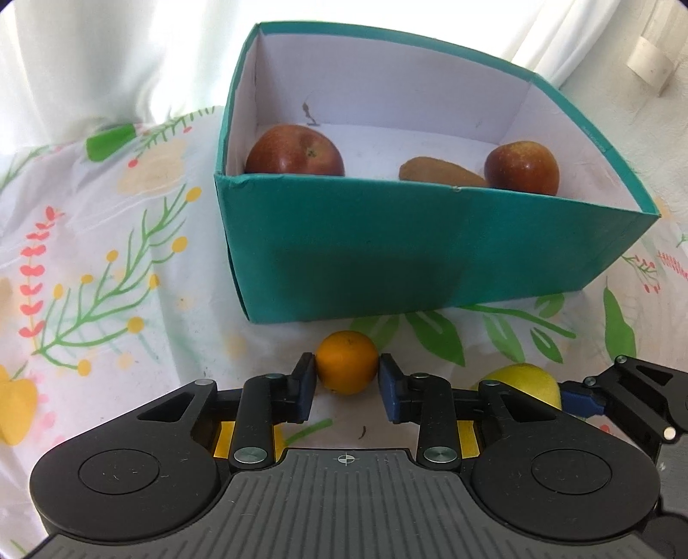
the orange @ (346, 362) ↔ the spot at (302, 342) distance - 4.6 cm
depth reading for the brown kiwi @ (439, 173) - 22.0 cm
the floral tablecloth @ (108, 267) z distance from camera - 17.8 cm
